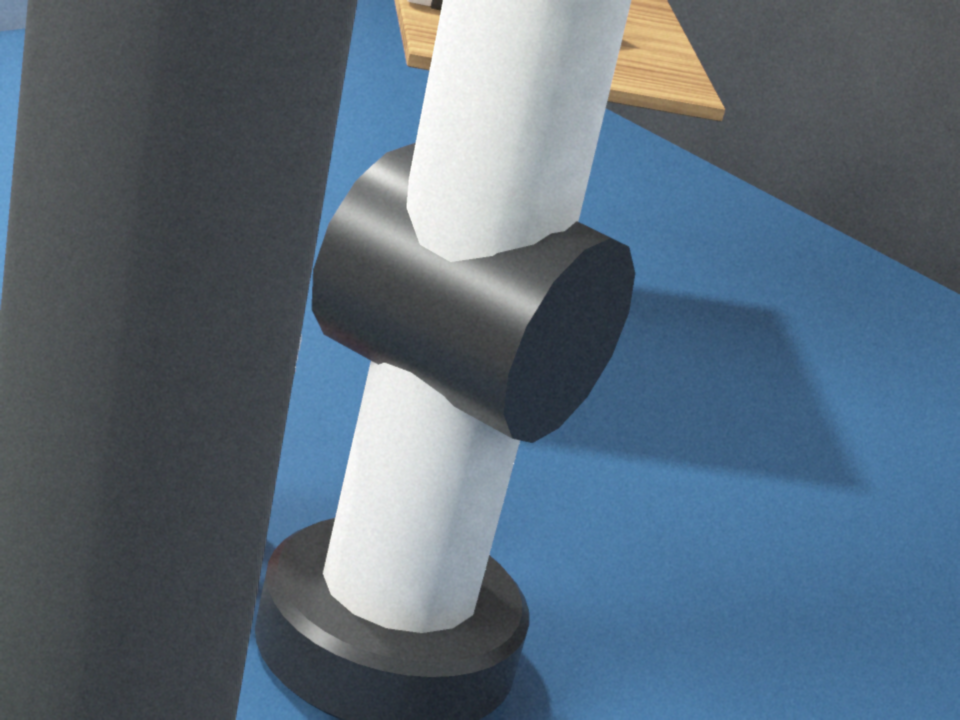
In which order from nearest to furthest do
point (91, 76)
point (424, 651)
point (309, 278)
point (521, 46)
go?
point (91, 76) → point (309, 278) → point (521, 46) → point (424, 651)

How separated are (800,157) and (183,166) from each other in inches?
42.47

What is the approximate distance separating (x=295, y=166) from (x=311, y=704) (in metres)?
0.486

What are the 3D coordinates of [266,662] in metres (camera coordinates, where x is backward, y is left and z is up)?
(-0.824, 0.084, -0.120)

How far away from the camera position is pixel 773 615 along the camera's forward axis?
37.22 inches

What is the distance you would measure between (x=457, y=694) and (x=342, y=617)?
5.4 centimetres

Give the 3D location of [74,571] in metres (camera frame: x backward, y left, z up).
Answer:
(-0.383, 0.075, -0.039)

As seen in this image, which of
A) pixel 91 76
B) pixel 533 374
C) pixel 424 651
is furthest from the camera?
pixel 424 651

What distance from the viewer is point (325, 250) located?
76.0 cm

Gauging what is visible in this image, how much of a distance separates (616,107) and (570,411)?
72.3cm

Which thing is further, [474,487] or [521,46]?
[474,487]

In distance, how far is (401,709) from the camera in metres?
0.800

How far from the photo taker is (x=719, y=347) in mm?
1180

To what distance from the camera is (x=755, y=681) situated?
89.6 centimetres

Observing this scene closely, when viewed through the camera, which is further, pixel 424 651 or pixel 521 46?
pixel 424 651

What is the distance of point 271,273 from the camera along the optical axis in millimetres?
363

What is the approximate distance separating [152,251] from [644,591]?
615mm

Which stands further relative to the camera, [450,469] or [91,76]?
[450,469]

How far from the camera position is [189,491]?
37.7 cm

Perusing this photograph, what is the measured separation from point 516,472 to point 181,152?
674 mm

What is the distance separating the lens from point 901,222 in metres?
1.344

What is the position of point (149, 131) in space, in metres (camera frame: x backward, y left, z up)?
(-0.340, 0.054, 0.037)

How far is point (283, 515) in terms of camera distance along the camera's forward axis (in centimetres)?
92.8
